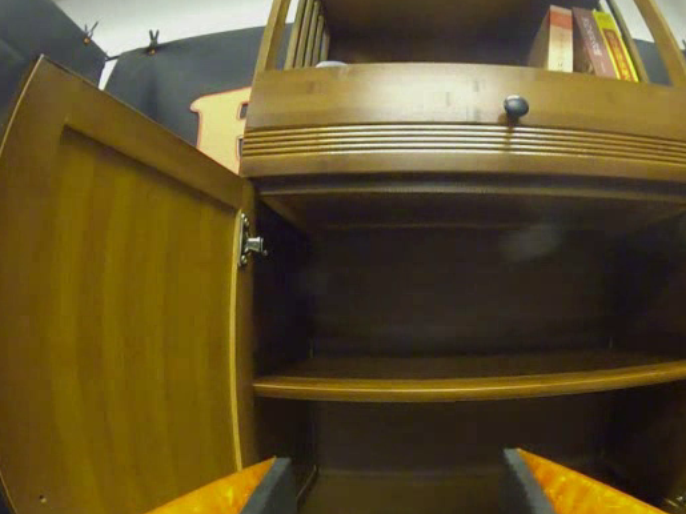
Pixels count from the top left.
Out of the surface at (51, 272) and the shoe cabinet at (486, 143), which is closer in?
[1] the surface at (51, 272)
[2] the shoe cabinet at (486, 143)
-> [1] the surface at (51, 272)
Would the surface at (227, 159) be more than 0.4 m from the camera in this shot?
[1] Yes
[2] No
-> [1] Yes
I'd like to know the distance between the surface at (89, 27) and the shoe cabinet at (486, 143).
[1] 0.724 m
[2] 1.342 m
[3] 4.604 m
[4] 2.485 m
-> [2] 1.342 m
